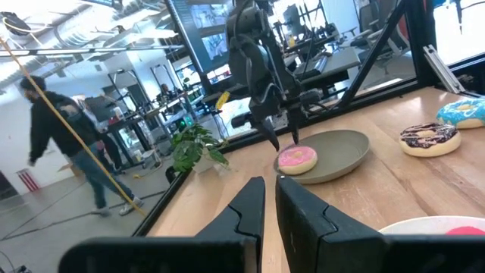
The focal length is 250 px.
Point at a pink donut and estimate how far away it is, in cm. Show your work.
Location: (297, 158)
Edge pixels: (278, 160), (316, 160)
Apparent span = 316 - 278 = 38 px
Real span ≈ 7.9 cm
Depth = focal length * real span / apparent span = 250 * 7.9 / 38 = 52.0 cm
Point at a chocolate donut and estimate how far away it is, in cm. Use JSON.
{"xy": [430, 139], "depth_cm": 38.6}
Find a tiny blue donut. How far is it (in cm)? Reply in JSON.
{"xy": [462, 114], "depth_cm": 42.0}
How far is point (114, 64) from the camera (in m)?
4.34
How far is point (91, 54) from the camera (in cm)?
419.2
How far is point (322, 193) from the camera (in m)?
0.41
